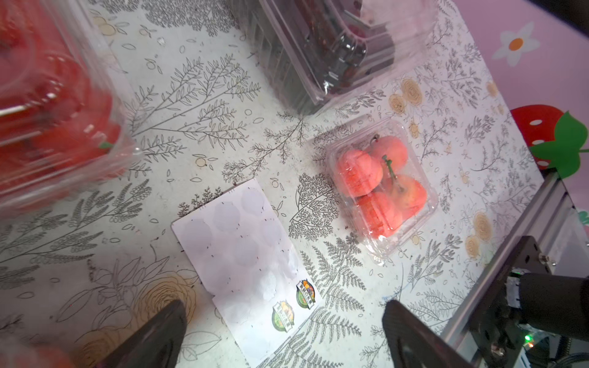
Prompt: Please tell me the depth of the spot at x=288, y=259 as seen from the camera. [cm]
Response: 17.4 centimetres.

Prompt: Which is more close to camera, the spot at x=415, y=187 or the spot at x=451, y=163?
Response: The spot at x=415, y=187.

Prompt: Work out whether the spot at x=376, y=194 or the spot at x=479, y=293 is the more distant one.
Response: The spot at x=479, y=293.

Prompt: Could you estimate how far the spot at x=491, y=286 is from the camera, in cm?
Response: 26.7 centimetres.

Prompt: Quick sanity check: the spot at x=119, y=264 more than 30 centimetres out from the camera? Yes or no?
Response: No.

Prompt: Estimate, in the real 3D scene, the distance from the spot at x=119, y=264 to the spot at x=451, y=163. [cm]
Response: 38.5 centimetres.

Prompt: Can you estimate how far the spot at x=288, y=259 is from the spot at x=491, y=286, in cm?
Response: 28.8 centimetres.

